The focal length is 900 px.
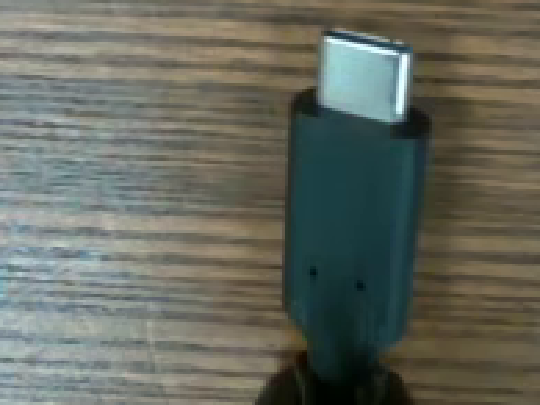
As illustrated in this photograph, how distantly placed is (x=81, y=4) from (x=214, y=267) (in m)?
0.030

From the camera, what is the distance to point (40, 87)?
86 mm

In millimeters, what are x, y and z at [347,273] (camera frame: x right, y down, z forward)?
(8, 6, 87)

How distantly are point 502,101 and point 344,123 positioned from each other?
15 millimetres

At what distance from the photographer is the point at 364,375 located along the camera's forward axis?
0.092 meters

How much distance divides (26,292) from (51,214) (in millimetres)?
10

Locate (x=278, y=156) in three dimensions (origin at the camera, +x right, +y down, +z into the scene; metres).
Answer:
(0.001, -0.005, 0.087)

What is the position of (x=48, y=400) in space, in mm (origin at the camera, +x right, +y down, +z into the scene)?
(-24, 21, 104)

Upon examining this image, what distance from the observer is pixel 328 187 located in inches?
3.29

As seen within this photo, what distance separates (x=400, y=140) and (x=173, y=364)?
1.47 inches

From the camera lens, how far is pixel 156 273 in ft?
0.311

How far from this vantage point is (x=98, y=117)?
8.7cm

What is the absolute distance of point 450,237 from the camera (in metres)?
0.089

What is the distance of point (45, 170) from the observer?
0.297 feet

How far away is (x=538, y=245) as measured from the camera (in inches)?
3.51

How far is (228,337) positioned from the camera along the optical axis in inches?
3.85
